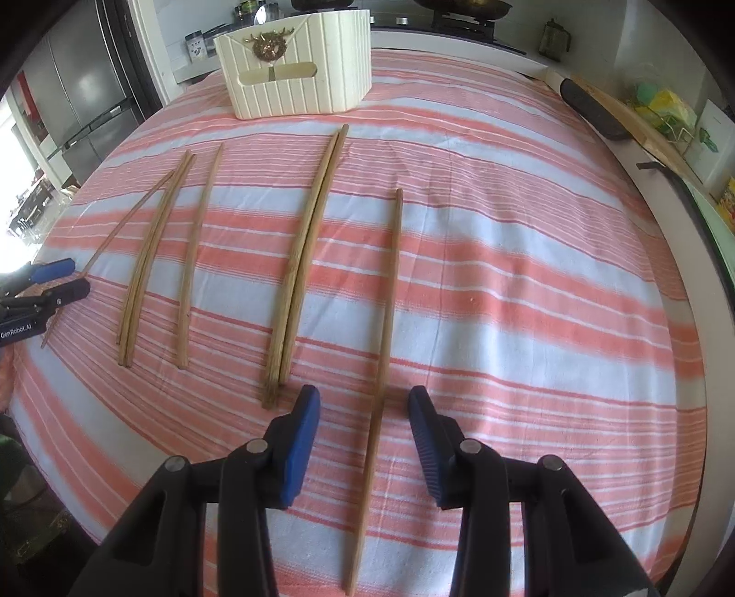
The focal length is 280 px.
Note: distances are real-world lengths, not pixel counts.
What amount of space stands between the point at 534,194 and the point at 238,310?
0.229 metres

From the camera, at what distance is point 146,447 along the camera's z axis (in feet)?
0.355

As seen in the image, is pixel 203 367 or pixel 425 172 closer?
pixel 203 367

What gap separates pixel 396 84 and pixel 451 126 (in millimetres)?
146

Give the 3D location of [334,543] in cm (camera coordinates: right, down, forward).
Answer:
(-1.2, 9.7, 9.2)

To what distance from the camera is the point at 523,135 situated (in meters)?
0.226

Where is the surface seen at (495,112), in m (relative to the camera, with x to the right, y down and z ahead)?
(0.161, -0.248, 0.246)

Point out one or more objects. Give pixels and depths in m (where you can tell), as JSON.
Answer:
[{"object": "single chopstick", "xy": [383, 340], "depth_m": 0.135}, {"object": "black board", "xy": [592, 110]}]

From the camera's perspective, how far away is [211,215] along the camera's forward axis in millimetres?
181

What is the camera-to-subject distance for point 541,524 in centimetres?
4.6

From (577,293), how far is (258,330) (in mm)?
192

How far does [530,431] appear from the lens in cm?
11.1

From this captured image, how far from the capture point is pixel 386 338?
136mm

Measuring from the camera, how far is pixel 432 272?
5.94 inches

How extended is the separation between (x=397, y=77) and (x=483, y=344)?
1.349 ft

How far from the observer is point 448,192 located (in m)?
0.180

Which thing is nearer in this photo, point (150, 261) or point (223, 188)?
point (150, 261)
